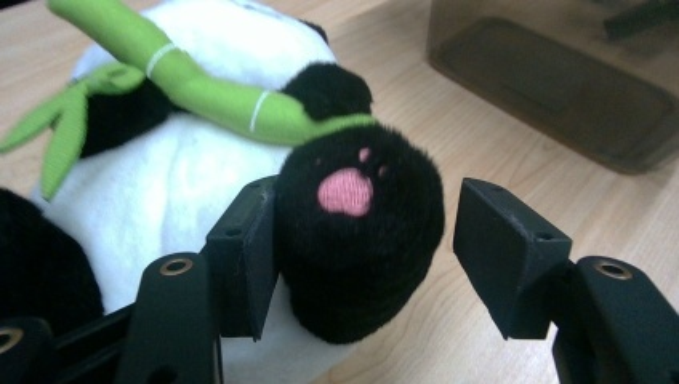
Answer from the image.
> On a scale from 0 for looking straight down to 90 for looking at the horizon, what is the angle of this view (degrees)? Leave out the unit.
35
